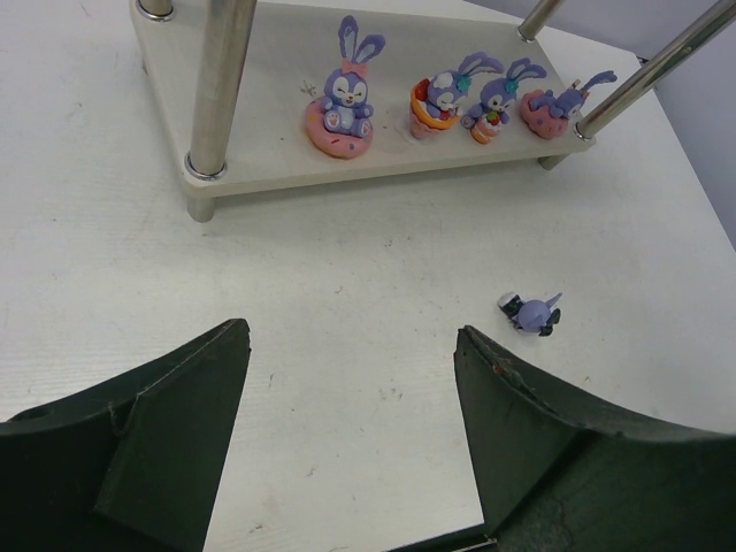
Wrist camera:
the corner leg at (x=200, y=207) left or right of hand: Left.
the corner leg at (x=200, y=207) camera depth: 0.367 meters.
